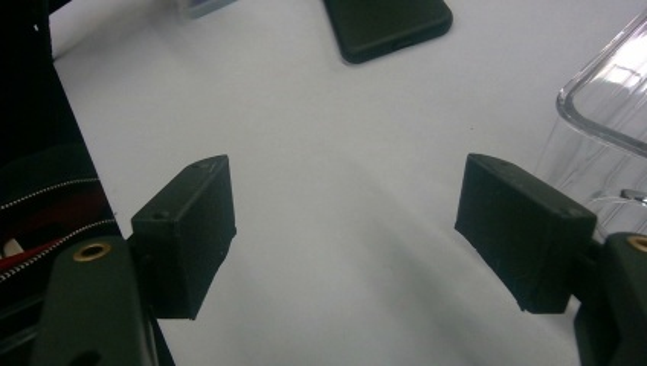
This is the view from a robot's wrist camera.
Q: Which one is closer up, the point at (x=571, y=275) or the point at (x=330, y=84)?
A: The point at (x=571, y=275).
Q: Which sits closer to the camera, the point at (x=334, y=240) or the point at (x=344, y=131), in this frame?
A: The point at (x=334, y=240).
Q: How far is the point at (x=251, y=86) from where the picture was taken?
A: Approximately 24.8 centimetres.
